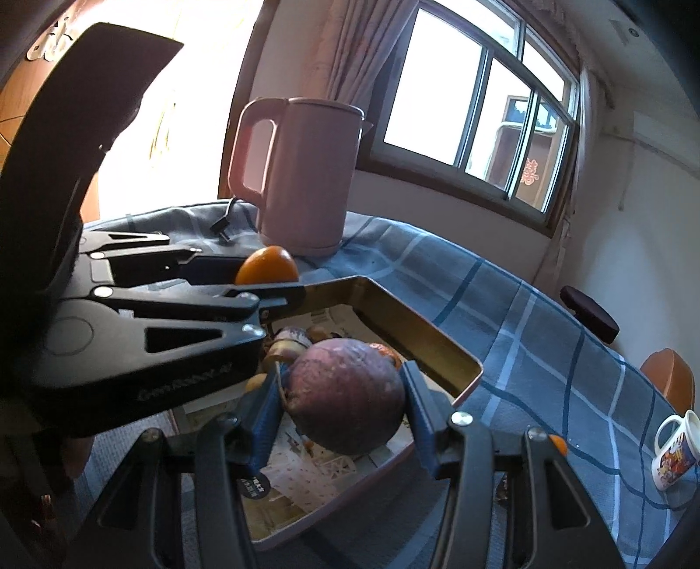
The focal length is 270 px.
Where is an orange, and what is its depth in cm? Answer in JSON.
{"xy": [271, 263], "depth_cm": 14.3}
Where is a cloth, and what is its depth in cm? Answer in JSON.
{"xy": [550, 374], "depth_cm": 25.3}
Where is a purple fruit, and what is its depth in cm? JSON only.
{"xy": [344, 392], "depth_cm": 8.7}
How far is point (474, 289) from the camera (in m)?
0.350
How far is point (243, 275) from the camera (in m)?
0.142
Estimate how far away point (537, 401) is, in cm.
21.5
